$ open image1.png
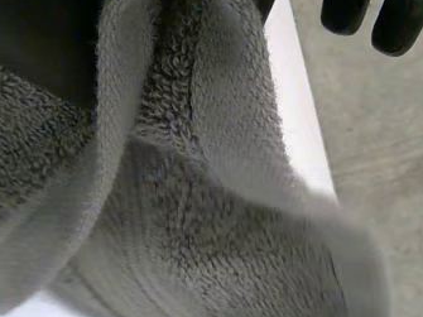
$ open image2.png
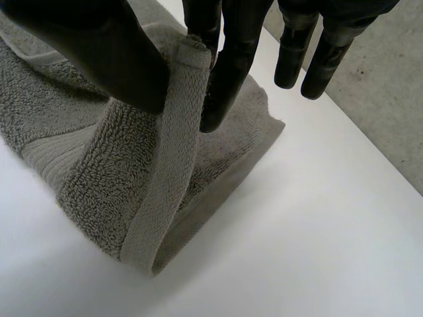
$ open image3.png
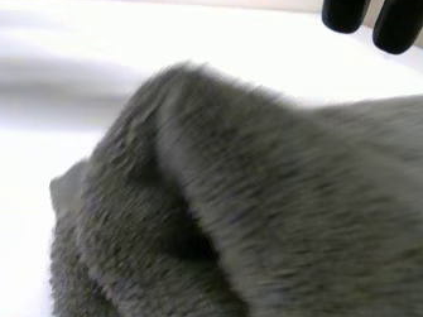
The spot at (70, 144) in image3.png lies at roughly 345 mm from the camera.
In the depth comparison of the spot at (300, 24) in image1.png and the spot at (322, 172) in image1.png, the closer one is the spot at (322, 172) in image1.png.
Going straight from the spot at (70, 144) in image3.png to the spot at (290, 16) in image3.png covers 590 mm.
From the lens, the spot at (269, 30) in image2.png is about 644 mm away.
